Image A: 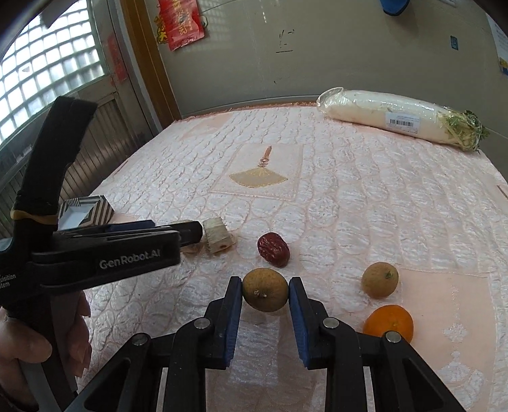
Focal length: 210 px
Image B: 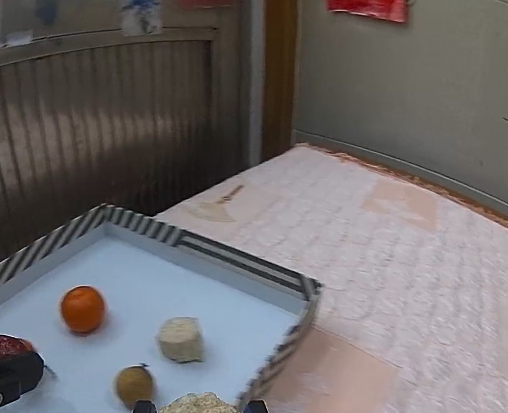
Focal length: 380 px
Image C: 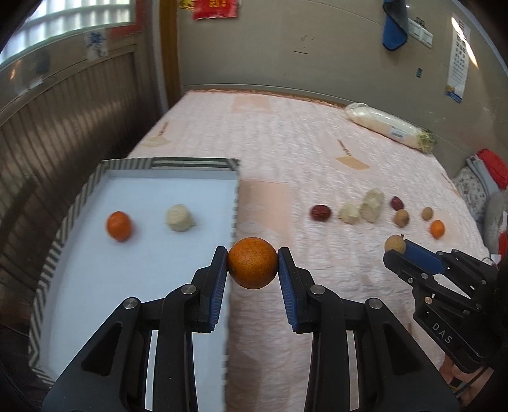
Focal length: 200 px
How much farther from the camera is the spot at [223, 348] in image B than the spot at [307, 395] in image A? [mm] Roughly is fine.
162 mm
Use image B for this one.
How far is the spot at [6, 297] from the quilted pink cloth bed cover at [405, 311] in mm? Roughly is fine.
339 mm
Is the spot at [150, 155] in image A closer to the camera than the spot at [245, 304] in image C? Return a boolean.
False
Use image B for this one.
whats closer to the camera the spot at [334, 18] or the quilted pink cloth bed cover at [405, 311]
The quilted pink cloth bed cover at [405, 311]
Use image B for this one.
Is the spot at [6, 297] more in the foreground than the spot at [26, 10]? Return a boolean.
True
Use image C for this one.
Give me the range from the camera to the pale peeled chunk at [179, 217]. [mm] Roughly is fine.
203 mm
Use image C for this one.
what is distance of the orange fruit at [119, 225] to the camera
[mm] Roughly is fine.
183 mm
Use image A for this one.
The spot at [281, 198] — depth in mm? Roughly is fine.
213 mm
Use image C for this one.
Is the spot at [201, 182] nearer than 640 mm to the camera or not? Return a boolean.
True
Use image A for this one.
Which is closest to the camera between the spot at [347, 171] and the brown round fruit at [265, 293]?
The brown round fruit at [265, 293]
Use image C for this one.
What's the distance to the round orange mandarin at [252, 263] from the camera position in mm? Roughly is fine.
105 mm
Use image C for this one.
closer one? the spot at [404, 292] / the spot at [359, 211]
The spot at [404, 292]
